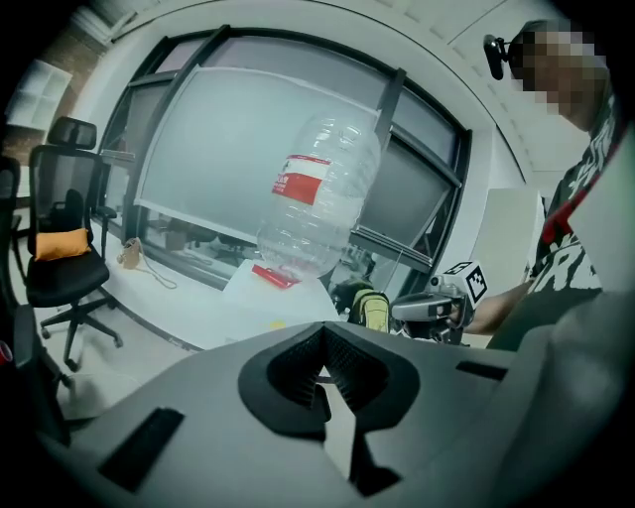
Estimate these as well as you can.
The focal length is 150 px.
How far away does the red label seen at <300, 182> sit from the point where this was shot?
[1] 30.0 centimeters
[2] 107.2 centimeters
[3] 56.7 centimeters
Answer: 1
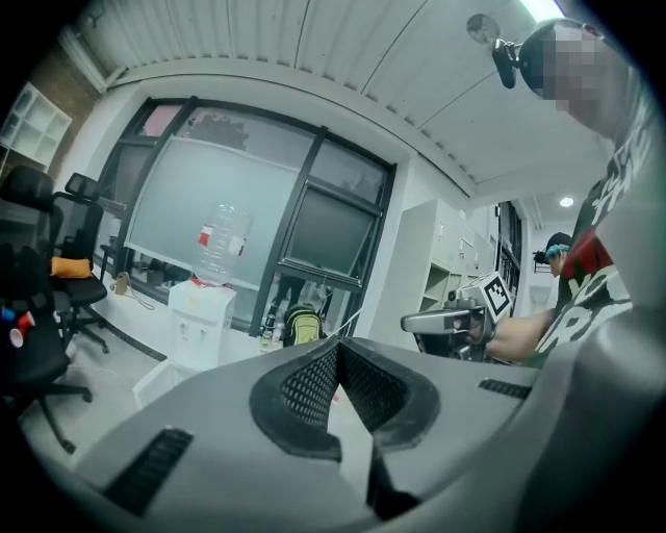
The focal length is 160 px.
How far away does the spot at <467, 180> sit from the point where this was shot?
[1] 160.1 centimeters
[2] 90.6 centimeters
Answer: 1
